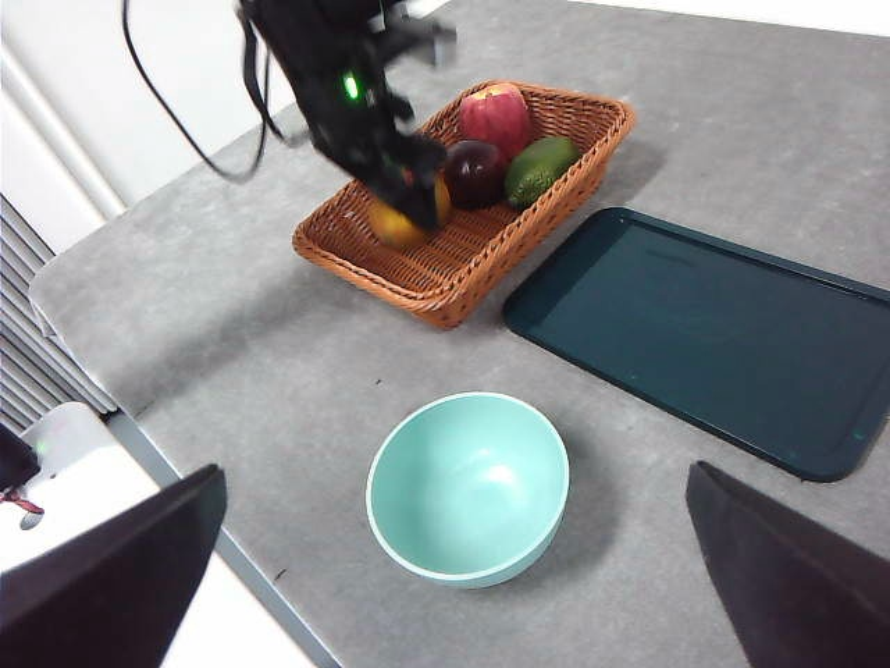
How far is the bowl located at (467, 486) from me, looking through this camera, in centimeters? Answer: Approx. 41.3 cm.
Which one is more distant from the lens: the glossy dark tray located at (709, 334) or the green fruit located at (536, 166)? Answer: The green fruit.
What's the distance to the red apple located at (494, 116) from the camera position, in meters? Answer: Approx. 0.587 m.
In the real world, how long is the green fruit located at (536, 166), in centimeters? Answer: Approx. 7.5 cm.
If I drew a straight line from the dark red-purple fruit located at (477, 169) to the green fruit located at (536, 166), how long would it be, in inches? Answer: Approx. 2.1 in.
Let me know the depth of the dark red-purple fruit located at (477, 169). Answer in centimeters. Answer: Approx. 55.9 cm.
